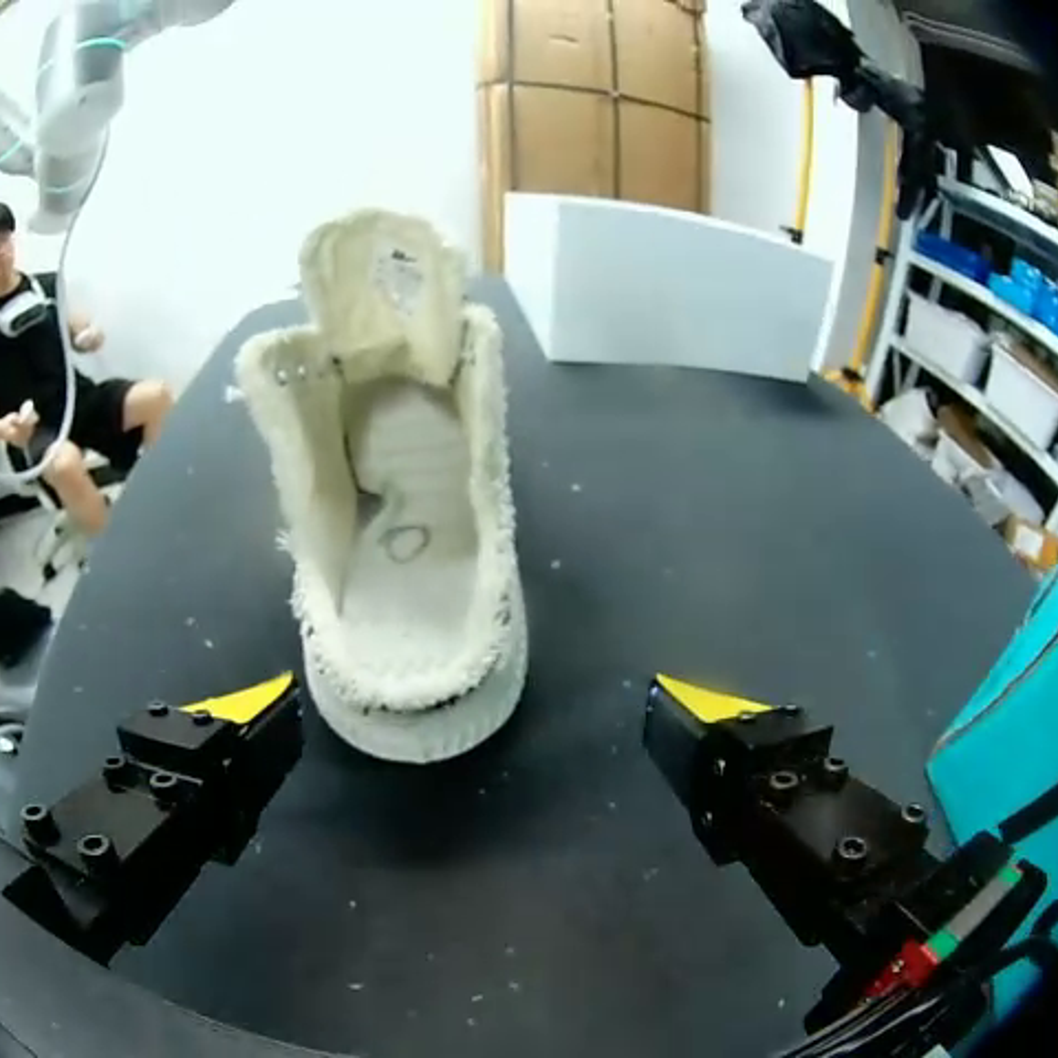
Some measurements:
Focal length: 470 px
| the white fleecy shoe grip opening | 75 mm. |
